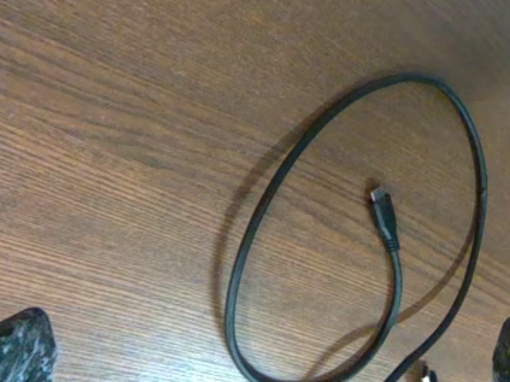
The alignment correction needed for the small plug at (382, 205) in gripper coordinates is 6.3 centimeters to the right and 7.4 centimeters down.
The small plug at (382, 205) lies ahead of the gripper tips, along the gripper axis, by 18.5 centimeters.
